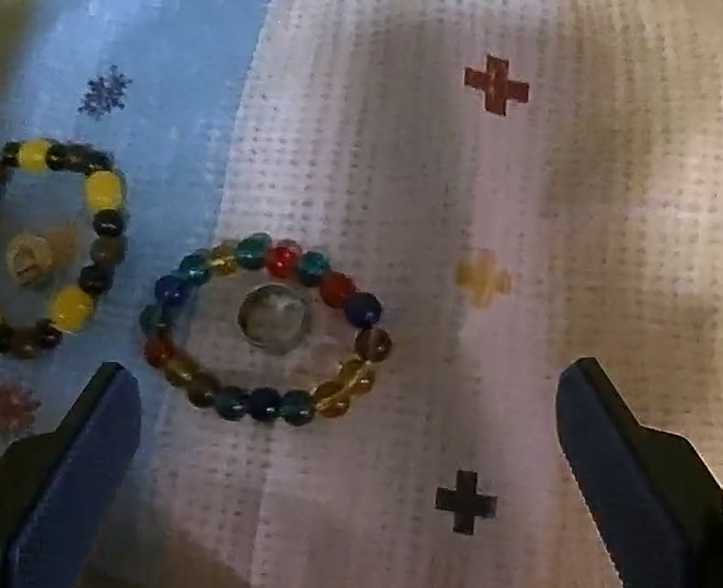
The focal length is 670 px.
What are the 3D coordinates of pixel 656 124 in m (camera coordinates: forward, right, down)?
(0.176, 0.086, -0.047)

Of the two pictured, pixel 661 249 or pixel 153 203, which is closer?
pixel 661 249

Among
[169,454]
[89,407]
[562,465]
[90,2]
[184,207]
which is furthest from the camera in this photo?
[90,2]

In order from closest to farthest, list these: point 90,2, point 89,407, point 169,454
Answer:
point 89,407
point 169,454
point 90,2

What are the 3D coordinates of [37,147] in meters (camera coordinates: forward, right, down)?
(0.218, -0.118, -0.050)

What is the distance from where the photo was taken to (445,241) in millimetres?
178

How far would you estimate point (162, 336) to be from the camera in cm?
18.6

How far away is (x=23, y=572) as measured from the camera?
0.07 meters

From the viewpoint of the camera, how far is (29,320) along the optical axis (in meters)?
0.20

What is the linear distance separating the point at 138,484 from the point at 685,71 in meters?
0.20

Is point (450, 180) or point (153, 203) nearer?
point (450, 180)

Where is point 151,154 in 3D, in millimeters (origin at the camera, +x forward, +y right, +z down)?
(208, -69, -44)

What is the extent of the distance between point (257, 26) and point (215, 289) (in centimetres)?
9.3

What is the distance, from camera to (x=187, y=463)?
0.18 meters

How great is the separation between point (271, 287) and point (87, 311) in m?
0.06

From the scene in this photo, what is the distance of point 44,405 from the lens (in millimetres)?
191

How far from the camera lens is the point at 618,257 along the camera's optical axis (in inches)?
6.68

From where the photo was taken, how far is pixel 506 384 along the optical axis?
0.17 meters

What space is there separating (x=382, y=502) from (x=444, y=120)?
107 mm

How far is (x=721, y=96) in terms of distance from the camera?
0.571ft

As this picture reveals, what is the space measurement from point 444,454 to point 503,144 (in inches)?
3.42

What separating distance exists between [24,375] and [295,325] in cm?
9.3
